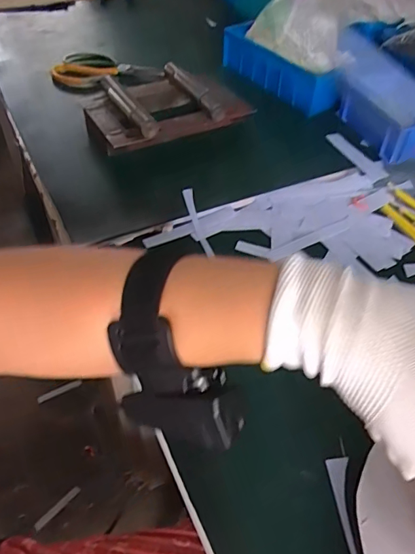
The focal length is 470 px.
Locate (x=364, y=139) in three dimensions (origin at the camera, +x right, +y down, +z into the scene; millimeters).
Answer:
(209, -183, 625)

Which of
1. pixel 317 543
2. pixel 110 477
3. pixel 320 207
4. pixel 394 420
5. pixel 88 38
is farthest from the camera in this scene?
pixel 110 477

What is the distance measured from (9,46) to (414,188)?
70.0 cm

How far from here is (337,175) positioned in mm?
578

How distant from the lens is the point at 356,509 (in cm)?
32.0

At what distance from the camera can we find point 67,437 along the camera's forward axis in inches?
45.01

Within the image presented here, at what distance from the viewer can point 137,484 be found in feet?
3.498

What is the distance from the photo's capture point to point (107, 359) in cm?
24.8

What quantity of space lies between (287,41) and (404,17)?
0.630ft

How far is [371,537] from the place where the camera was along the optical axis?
0.309 m

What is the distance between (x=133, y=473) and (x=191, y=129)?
803 millimetres

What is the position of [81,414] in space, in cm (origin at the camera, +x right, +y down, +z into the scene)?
(-30.7, 33.4, 115.4)

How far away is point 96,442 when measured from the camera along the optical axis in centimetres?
112.9

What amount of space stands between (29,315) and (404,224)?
425mm

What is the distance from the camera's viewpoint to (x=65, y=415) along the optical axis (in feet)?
3.814

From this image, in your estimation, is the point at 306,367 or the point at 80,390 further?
the point at 80,390

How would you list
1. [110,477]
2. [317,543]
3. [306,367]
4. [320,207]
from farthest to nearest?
[110,477]
[320,207]
[317,543]
[306,367]

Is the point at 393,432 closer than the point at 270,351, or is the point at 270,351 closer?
the point at 393,432

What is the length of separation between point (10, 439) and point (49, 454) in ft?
0.372

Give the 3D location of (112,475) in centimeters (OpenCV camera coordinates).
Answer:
(-21.3, 44.8, 106.9)

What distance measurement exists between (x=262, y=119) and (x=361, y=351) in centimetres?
51.1

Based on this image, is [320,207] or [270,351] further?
[320,207]

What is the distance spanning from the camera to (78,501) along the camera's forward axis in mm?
1044
